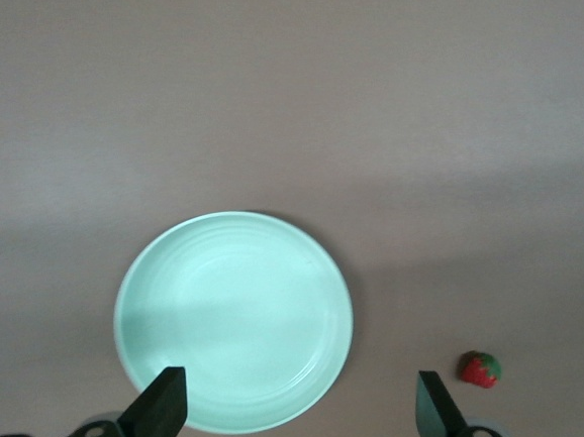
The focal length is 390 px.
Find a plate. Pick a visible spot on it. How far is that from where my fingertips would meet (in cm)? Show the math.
Where the fingertips would meet: pixel (301, 392), depth: about 16.4 cm
Plate: pixel (234, 298), depth: about 35.2 cm
Forward = object depth - fingertip depth = 35.2 - 16.4 = 18.8 cm
Right of the fingertips: about -7.2 cm
Down from the fingertips: about -1.4 cm
Total distance = sqrt(forward^2 + right^2 + down^2) = sqrt(18.8^2 + (-7.2)^2 + (-1.4)^2) = 20.2 cm
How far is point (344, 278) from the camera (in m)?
0.36
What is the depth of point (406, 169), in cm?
35.3
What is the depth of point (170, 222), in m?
0.34
